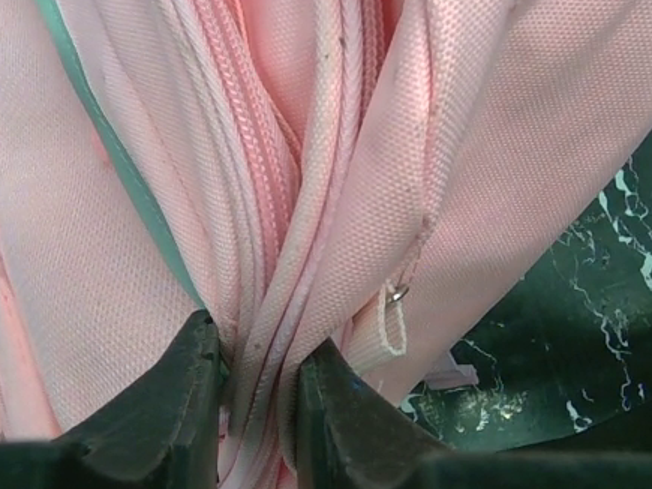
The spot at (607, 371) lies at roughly 40.9 centimeters from the camera.
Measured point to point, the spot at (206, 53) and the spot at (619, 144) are 9.8 centimeters apart.
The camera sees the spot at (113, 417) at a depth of 8.3 centimeters.
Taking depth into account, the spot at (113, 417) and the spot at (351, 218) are 5.9 centimeters apart.
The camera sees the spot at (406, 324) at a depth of 16.3 centimeters.
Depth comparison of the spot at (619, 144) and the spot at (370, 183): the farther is the spot at (619, 144).
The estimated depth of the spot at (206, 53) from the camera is 12.9 centimeters.
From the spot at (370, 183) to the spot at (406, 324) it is 5.3 centimeters.
